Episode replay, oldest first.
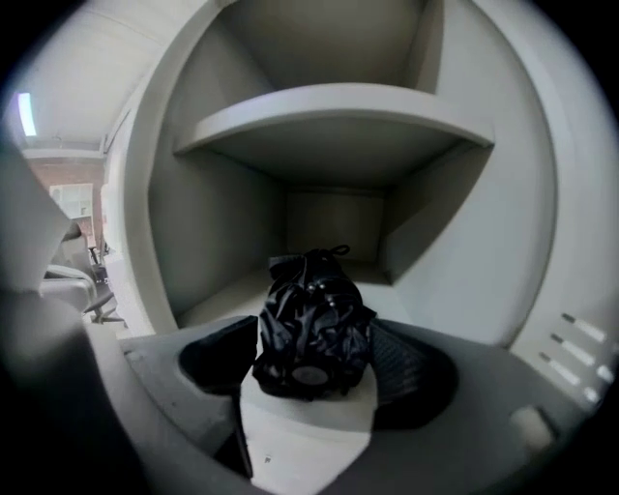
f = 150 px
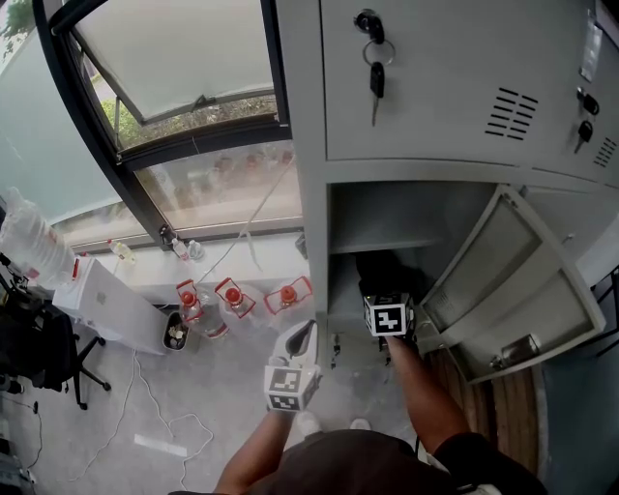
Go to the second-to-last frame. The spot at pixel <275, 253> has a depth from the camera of 386 millimeters.
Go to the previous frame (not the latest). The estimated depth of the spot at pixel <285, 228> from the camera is 434 millimeters.
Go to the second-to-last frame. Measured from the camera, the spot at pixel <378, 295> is 238 millimeters away.
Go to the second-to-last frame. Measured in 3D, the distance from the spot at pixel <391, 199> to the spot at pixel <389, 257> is 142 millimeters.
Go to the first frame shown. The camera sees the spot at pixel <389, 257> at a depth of 306 millimeters.
